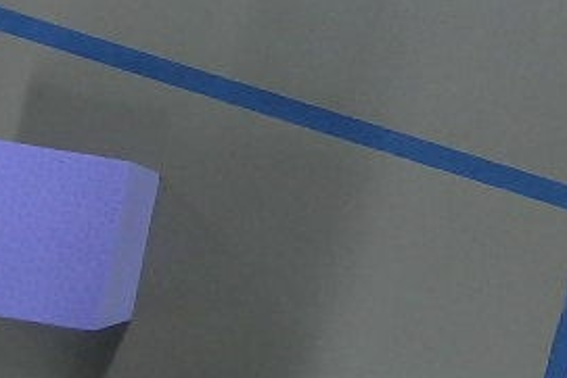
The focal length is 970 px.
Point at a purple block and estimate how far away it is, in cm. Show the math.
Position in the image: (44, 239)
Edges: (29, 320), (58, 151)
Size in pixels = √((58 - 29)² + (320 - 151)²) = 171 px
Physical size ≈ 6.0 cm
Depth = focal length × physical size / size in pixels = 970 × 6.0 / 171 = 34.0 cm
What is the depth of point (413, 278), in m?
0.410
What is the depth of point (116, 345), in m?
0.400
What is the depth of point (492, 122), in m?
0.422
